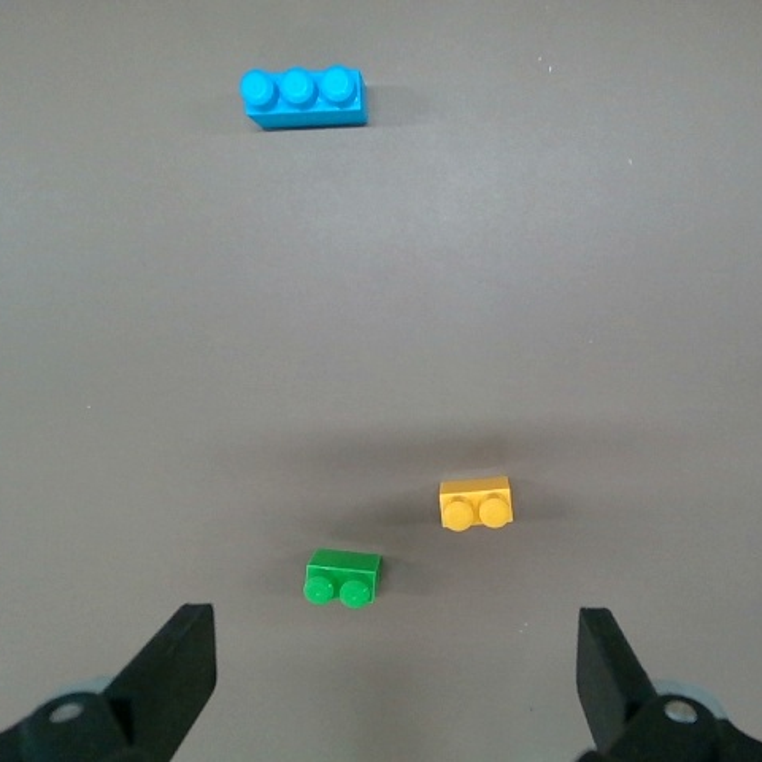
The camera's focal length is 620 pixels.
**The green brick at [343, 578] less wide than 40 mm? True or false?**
False

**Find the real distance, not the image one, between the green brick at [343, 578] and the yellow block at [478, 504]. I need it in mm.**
About 133 mm.

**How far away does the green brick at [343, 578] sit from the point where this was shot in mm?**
531 mm or so.

